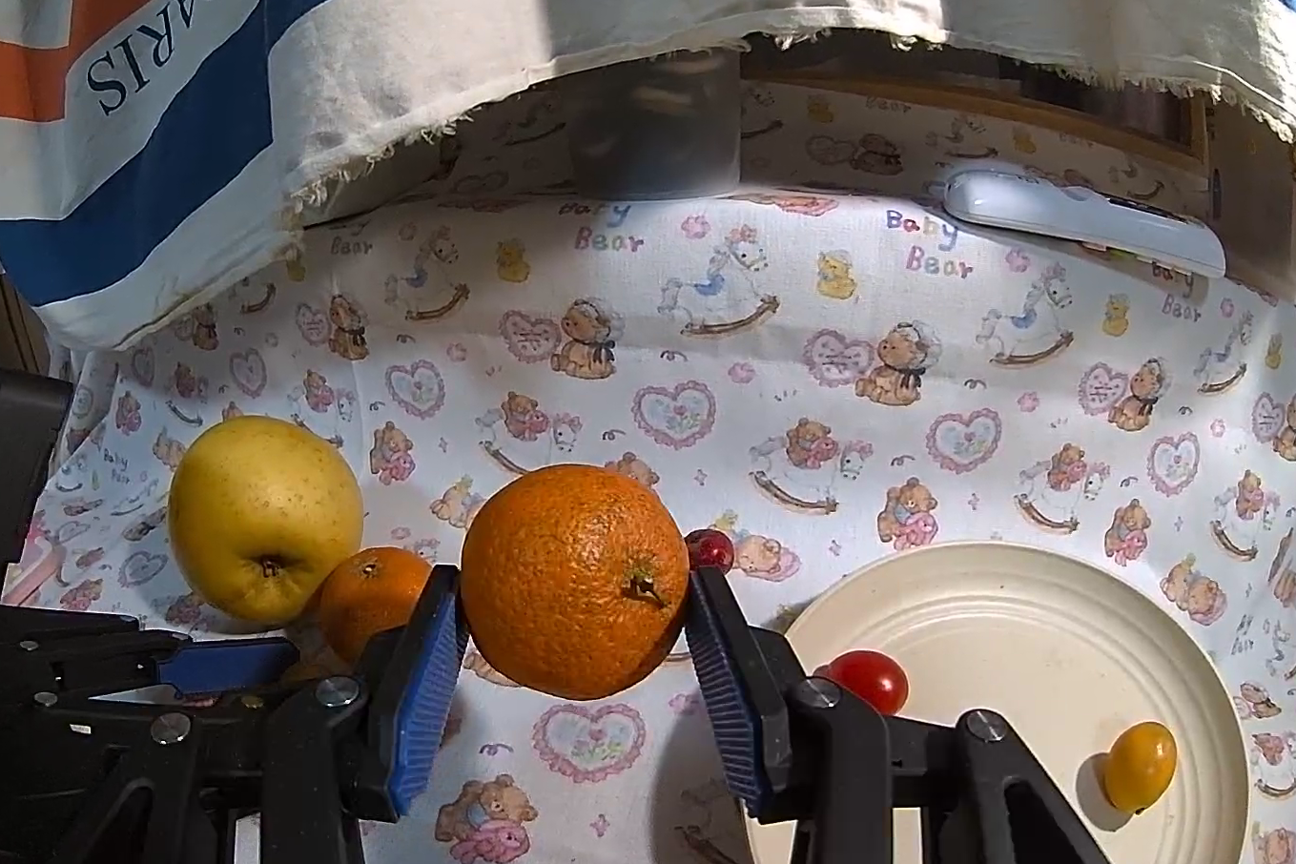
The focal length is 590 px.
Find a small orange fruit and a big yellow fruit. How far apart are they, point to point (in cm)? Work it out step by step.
Small orange fruit: pixel (574, 561), depth ~ 10.3 cm
Big yellow fruit: pixel (267, 509), depth ~ 18.6 cm
Gap in the image plane ~ 11.0 cm
Depth gap = 18.6 - 10.3 = 8.3 cm
Total distance = sqrt(gap in the image plane**2 + depth gap**2) = sqrt(11.0**2 + 8.3**2) = 13.8 cm
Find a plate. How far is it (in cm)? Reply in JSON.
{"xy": [1030, 634], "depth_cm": 16.6}
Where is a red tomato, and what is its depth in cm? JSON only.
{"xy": [865, 673], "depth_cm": 15.6}
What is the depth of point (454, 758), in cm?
16.7
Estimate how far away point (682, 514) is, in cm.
26.4
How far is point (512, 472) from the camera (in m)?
0.29
